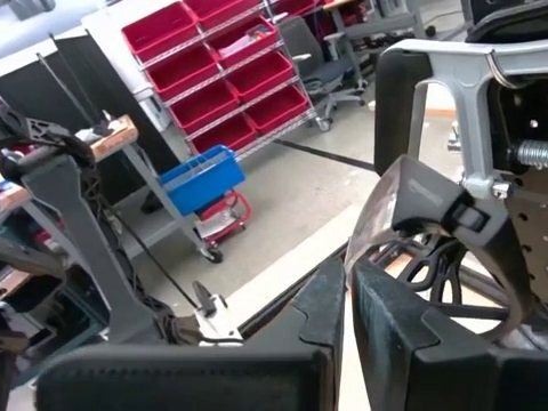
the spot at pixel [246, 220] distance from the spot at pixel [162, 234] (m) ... 0.6
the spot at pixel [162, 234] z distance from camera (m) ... 2.5
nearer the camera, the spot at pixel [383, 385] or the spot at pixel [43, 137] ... spot at pixel [383, 385]
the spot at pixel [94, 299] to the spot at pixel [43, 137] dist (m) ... 2.2
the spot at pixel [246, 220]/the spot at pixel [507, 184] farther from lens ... spot at pixel [246, 220]
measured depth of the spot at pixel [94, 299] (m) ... 2.4
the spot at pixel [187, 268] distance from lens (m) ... 2.6
